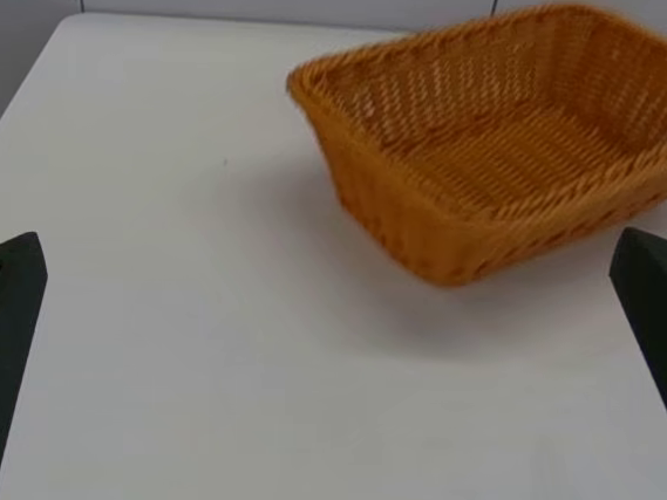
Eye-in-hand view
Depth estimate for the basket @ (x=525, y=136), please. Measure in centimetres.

62.4 centimetres

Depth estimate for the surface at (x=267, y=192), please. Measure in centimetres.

54.6 centimetres

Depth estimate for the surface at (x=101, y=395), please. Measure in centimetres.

39.8 centimetres

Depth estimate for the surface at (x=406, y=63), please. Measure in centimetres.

55.4 centimetres

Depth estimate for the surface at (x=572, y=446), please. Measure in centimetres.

40.5 centimetres

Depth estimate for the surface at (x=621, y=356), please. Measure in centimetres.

45.9 centimetres

